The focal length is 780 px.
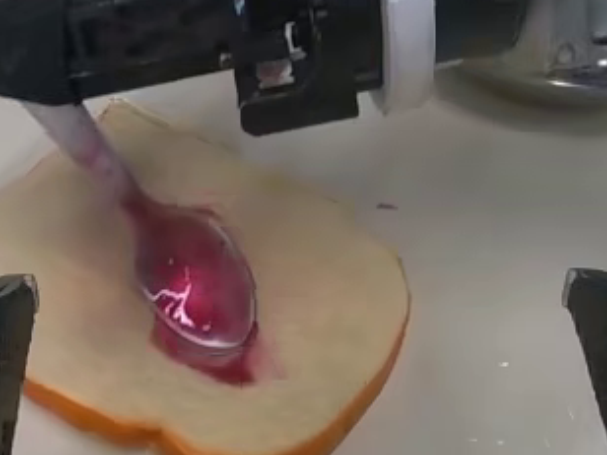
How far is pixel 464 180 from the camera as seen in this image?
272 mm

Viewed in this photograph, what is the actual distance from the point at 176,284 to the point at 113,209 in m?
0.04

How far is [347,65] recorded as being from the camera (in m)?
0.17

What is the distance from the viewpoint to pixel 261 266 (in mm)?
224

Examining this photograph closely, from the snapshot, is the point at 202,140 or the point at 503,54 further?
the point at 202,140

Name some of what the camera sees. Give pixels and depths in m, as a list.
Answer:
- slim silver spoon [125,203]: 0.217 m

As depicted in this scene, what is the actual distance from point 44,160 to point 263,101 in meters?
0.11

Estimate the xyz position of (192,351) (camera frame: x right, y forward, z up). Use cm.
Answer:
(-2.9, 20.1, -3.3)

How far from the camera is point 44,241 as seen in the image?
22.4 centimetres

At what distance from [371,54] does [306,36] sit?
0.01 m

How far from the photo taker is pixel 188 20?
0.17m

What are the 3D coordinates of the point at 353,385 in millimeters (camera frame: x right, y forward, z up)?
(12, 199, -40)

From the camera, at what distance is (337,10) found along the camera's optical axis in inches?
6.48

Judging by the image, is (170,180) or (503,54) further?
(170,180)

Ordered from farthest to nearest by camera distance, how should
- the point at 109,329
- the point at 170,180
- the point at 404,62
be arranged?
1. the point at 170,180
2. the point at 109,329
3. the point at 404,62

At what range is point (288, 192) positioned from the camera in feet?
0.81

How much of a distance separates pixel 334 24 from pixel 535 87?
14.7cm

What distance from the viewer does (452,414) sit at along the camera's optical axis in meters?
0.20
